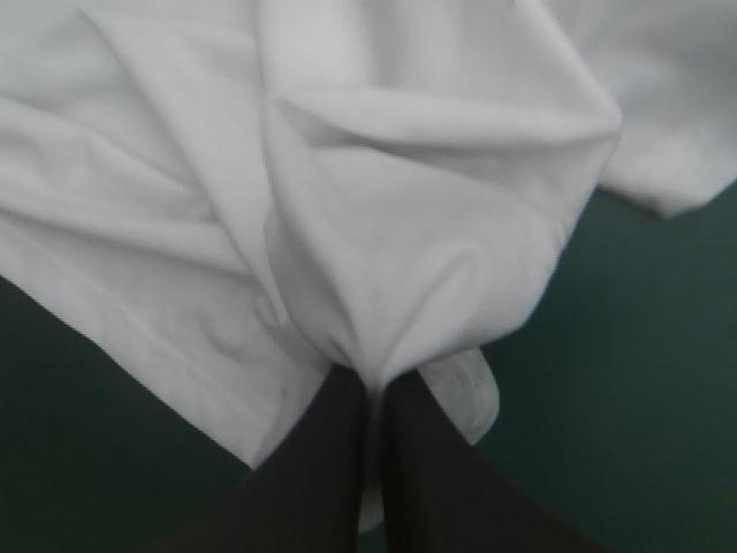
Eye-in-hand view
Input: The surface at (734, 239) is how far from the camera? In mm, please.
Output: It's roughly 188 mm from the lens.
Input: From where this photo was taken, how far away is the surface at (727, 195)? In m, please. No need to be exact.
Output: Roughly 0.19 m from the viewpoint.
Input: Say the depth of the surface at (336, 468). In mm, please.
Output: The surface at (336, 468) sits about 79 mm away.
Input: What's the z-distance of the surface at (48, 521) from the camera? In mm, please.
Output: Maybe 241 mm.
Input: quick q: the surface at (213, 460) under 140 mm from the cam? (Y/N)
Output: N
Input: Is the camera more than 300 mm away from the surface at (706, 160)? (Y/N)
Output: N
